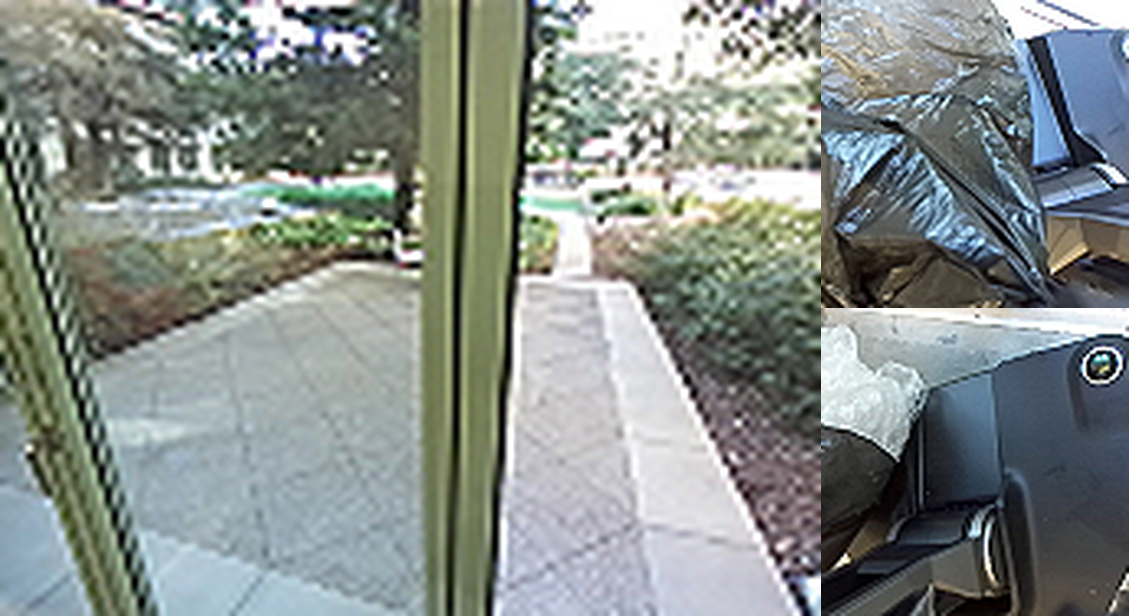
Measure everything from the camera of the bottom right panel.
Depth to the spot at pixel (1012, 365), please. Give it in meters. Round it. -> 0.50 m.
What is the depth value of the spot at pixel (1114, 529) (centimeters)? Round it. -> 40 cm.
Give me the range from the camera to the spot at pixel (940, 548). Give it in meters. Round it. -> 0.38 m.
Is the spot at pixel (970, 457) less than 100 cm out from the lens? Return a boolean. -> True
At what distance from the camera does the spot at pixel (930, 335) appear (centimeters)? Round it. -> 90 cm.
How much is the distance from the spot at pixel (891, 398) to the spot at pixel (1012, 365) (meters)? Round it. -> 0.21 m.
